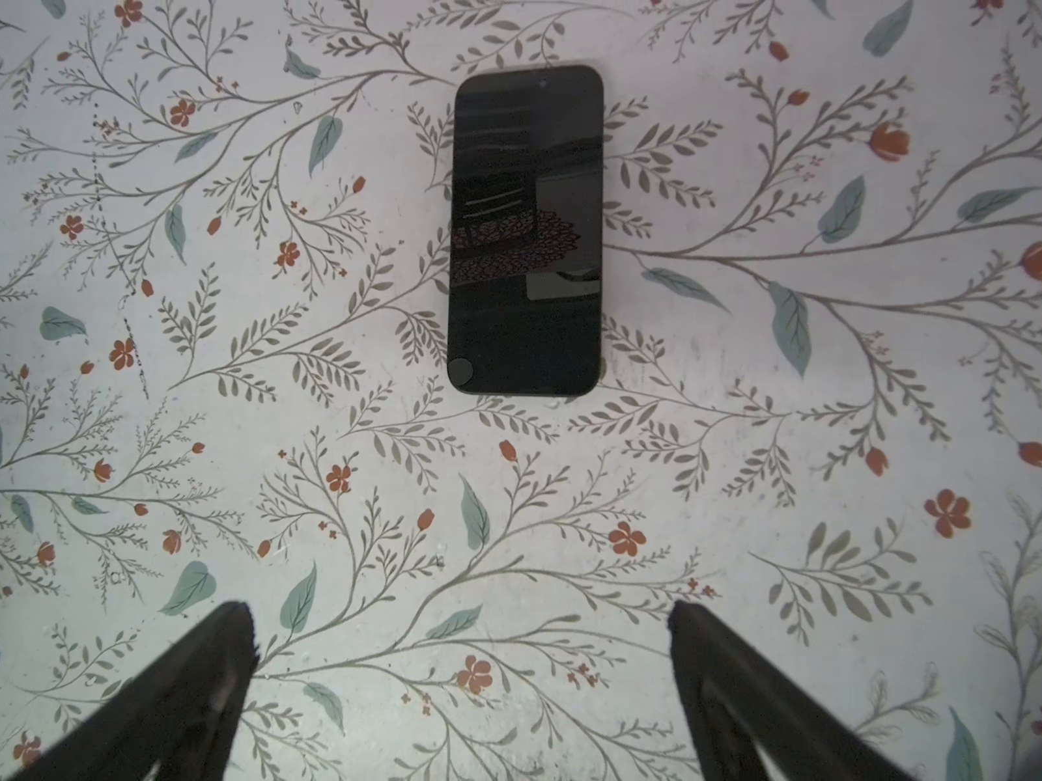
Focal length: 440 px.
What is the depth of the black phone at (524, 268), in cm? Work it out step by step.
Physical size: about 14.9 cm
Edges: (522, 393), (529, 71)
Size in pixels = sqrt((529 - 522)^2 + (393 - 71)^2) = 322 px
Depth = focal length * physical size / size in pixels = 440 * 14.9 / 322 = 20.4 cm
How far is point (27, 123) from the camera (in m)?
0.271
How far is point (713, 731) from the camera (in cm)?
8.2
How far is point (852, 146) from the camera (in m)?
0.199
